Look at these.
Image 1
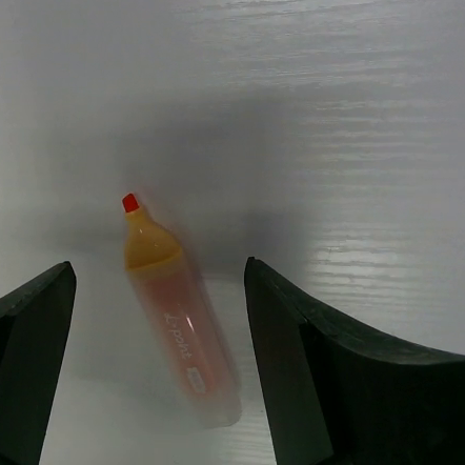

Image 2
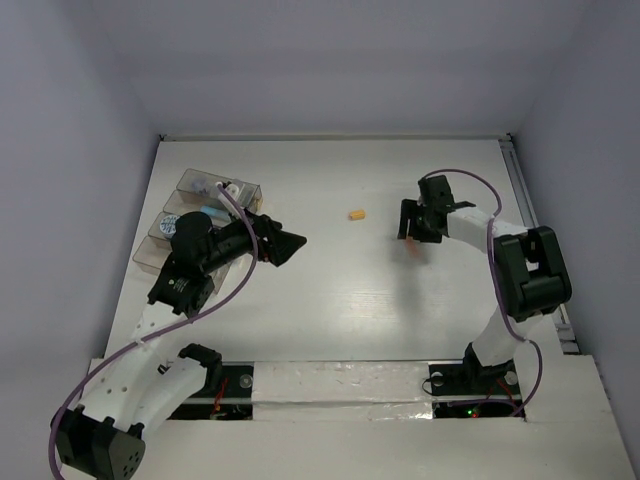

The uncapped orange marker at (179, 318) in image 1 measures one inch across.
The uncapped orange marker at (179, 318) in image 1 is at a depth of six inches.
